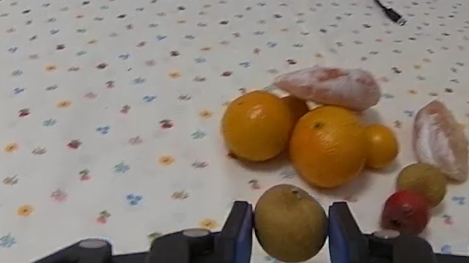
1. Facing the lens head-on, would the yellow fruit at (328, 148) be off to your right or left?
left
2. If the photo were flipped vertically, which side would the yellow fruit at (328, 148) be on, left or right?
right
